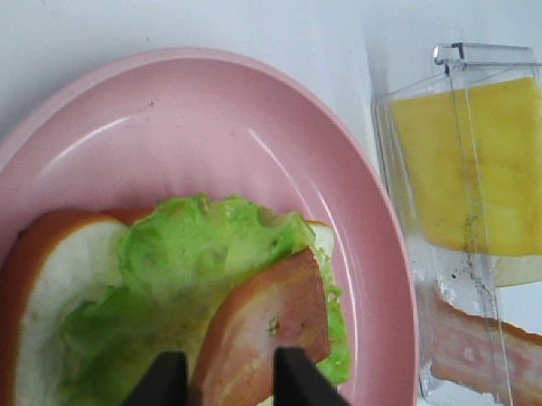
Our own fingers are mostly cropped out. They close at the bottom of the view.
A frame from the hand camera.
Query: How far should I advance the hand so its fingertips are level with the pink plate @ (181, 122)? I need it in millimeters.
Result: 94 millimeters
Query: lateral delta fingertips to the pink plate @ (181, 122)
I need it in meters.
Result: left: 0.014 meters
